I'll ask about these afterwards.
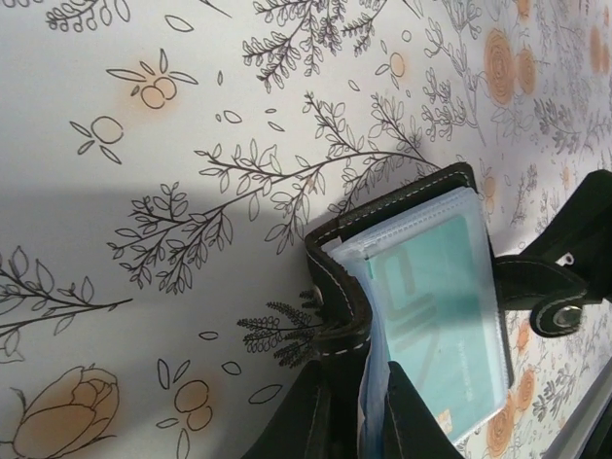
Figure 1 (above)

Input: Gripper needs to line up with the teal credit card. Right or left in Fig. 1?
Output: right
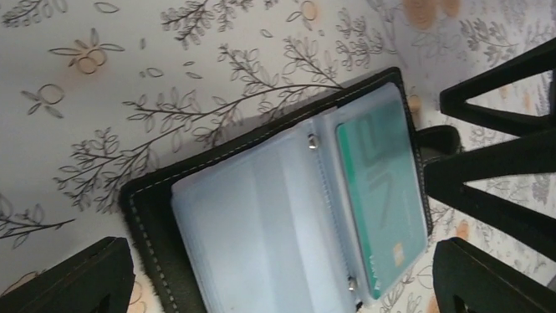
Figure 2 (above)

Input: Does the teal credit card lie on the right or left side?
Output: right
